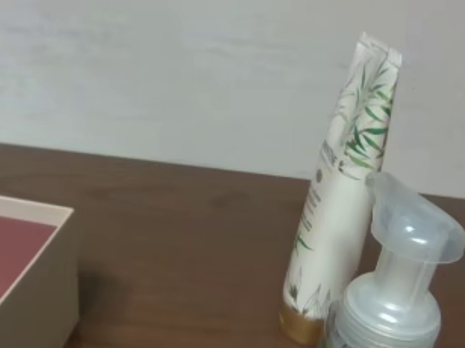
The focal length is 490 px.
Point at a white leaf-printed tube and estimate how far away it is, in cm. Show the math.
Position in the image: (326, 251)
Edge pixels: (300, 342), (384, 45)
Apparent size = sqrt((384 - 300)^2 + (342 - 45)^2) = 309 px
True size ≈ 20.4 cm
Distance = focal length * true size / apparent size = 490 * 20.4 / 309 = 32.3 cm
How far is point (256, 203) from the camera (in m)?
0.54
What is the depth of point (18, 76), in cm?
55.9
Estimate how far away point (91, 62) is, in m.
0.55
